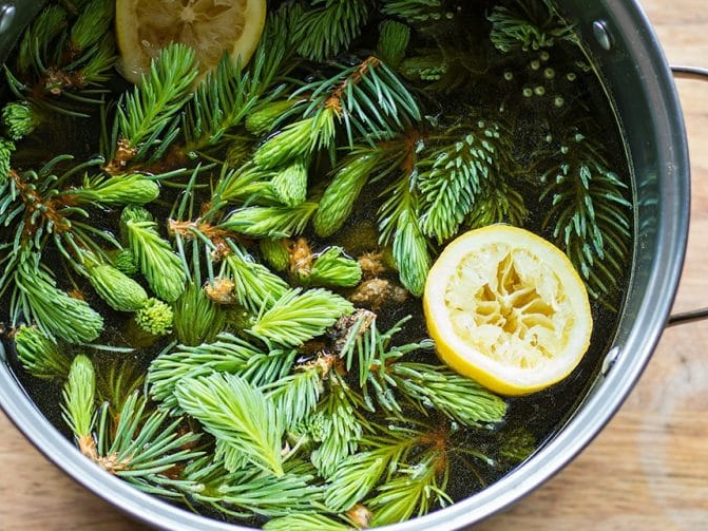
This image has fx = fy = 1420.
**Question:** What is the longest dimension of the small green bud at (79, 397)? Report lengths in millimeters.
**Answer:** The actual length of the small green bud at (79, 397) is close to 28 mm.

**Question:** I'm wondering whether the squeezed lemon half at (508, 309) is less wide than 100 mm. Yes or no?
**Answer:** Yes

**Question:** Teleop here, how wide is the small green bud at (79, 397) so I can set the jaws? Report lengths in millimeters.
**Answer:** A grasp on the small green bud at (79, 397) requires a jaw opening of about 11 mm.

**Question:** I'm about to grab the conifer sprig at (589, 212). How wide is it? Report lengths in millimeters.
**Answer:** The conifer sprig at (589, 212) has a width of 31 mm.

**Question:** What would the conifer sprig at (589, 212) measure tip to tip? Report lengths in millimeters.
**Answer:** End to end, the conifer sprig at (589, 212) spans about 58 mm.

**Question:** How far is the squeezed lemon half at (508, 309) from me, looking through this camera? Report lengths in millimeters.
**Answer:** The squeezed lemon half at (508, 309) is at a depth of 479 mm.

